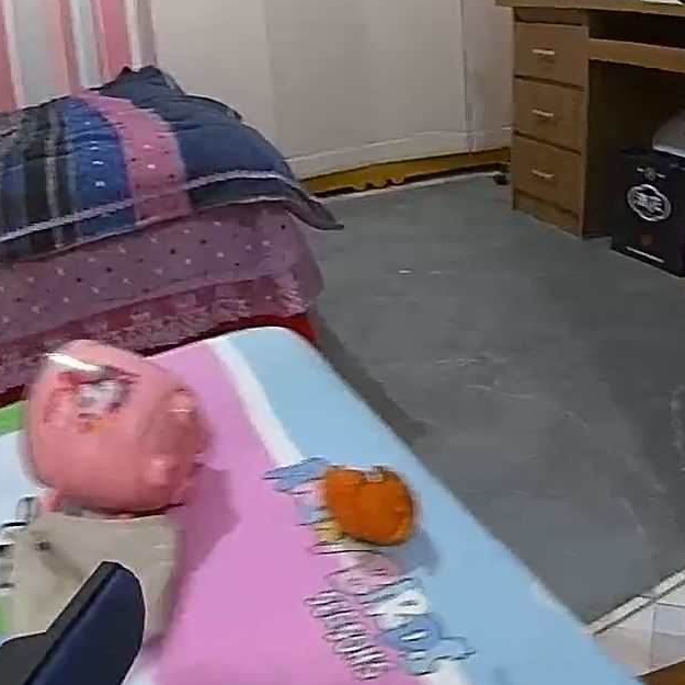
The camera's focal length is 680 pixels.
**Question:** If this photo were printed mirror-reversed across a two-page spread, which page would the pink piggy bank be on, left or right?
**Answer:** Right

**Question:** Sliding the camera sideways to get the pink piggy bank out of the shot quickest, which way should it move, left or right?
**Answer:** Right

